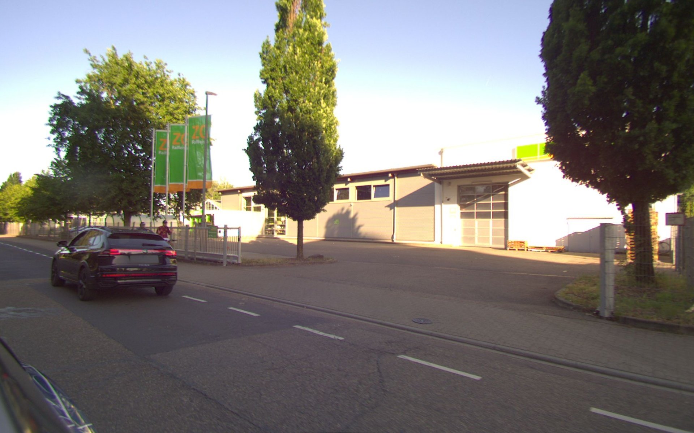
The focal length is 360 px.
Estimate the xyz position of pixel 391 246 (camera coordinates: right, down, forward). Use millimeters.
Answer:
(3894, 2337, 28098)

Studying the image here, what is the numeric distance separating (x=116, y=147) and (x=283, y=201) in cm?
1340

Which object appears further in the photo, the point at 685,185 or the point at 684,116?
the point at 684,116

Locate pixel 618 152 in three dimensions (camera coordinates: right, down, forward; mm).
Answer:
(6434, -1414, 8377)

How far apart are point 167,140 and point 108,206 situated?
6928mm

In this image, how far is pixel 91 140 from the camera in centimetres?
2138

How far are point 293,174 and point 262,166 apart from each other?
4.55 feet

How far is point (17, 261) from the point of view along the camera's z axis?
14548mm

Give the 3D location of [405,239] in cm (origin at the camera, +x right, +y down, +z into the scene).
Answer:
(578, 210, 3262)

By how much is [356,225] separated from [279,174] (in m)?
21.3

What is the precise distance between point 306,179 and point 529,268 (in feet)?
31.8

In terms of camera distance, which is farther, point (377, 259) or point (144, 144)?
point (144, 144)

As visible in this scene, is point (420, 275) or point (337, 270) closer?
point (420, 275)

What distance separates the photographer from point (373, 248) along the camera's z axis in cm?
2545

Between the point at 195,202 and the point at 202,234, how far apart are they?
10530 mm

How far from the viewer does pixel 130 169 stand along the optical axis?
23093 millimetres

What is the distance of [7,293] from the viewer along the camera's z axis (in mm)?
7548

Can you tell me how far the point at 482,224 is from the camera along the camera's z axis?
92.9 feet

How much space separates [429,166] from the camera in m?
27.4

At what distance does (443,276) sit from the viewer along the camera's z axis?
36.3 feet

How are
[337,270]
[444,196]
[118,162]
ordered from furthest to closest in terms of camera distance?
[444,196] > [118,162] > [337,270]

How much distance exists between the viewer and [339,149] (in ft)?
58.1

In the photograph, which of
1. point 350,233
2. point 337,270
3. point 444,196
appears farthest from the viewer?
point 350,233
